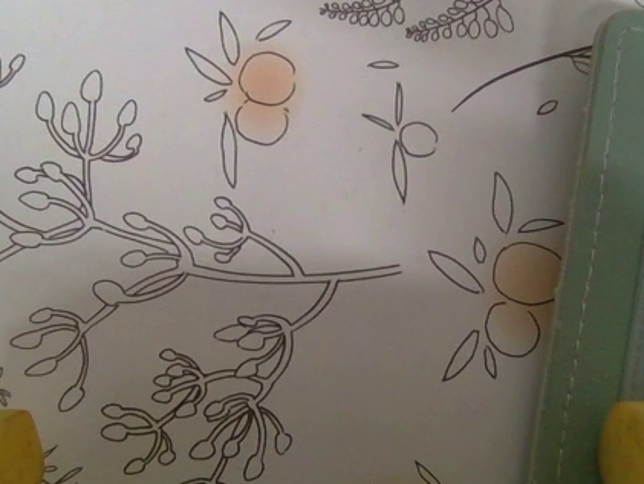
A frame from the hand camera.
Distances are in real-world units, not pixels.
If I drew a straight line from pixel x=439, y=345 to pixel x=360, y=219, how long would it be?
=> Around 2.6 cm
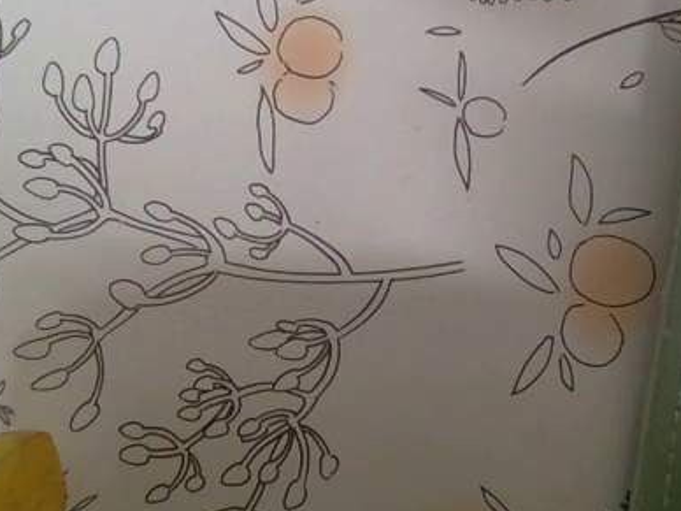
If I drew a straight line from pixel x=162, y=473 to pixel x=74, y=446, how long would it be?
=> Around 1.4 cm
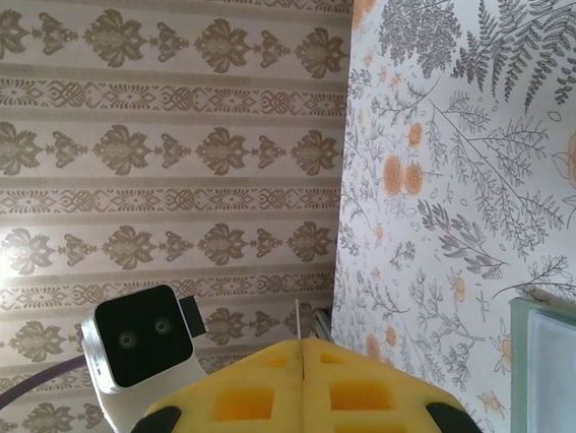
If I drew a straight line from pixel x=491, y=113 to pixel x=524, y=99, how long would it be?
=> Around 2.8 cm
